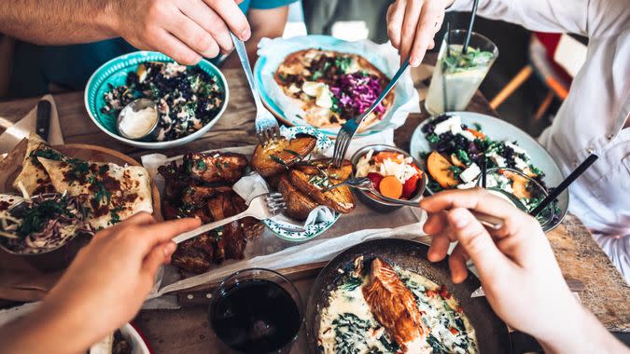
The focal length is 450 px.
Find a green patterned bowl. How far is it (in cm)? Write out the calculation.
Location: (119, 77)
Edge pixels: (86, 88), (226, 105)
Size in the image = sqrt((226 - 86)^2 + (105 - 88)^2) = 141 px
Physical size ≈ 21.3 cm
Distance = focal length * physical size / size in the image = 450 * 21.3 / 141 = 68.0 cm
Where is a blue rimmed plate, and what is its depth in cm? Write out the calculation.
Location: (327, 44)
Edge pixels: (258, 61), (416, 100)
Size in the image = sqrt((416 - 258)^2 + (100 - 61)^2) = 163 px
Physical size ≈ 30.8 cm
Distance = focal length * physical size / size in the image = 450 * 30.8 / 163 = 85.0 cm
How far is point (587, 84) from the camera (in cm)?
71.4
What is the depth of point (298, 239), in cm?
55.4
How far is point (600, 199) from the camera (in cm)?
72.3
